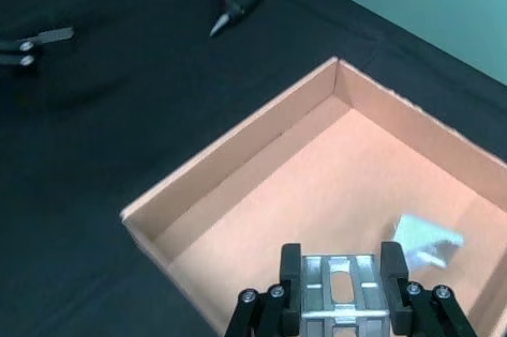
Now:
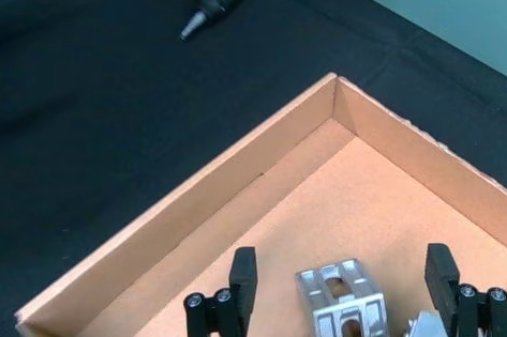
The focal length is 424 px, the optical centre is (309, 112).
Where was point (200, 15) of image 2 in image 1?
[225, 16]
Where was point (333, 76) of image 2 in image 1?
[335, 59]
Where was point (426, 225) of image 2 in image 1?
[406, 169]
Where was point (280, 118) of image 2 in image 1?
[296, 89]
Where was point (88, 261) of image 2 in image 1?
[166, 182]
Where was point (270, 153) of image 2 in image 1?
[288, 117]
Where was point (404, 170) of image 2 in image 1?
[390, 132]
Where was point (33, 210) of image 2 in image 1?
[108, 159]
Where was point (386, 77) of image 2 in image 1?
[375, 65]
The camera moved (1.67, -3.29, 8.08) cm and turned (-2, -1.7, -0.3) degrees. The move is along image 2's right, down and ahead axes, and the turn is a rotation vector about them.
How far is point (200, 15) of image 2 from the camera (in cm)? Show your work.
Match in image 1: (225, 16)
Lens distortion: small
Without the rotation = (225, 16) rotated by (2, 1.7, 0.3) degrees = (238, 0)
Disparity in x = 238 - 200 = 38 px
Pixels from centre = 238 - 309 = -71 px
Depth = (focal length * move right - pixels from centre * move ahead) / disparity = (424 * 1.67 - (-71) * 8.08) / 38 = (708.08 - (-573.68)) / 38 = 1281.76 / 38 = 33.7 cm
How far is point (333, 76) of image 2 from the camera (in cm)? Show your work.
Match in image 1: (335, 59)
Lens distortion: small
Without the rotation = (335, 59) rotated by (2, 1.7, 0.3) degrees = (348, 44)
Disparity in y = 44 - 76 = -32 px
Pixels from centre = 44 - 112 = -68 px
Depth = (focal length * move down - pixels from centre * move ahead) / disparity = (424 * (-3.29) - (-68) * 8.08) / (-32) = (-1394.96 - (-549.44)) / (-32) = -845.52 / (-32) = 26.4 cm
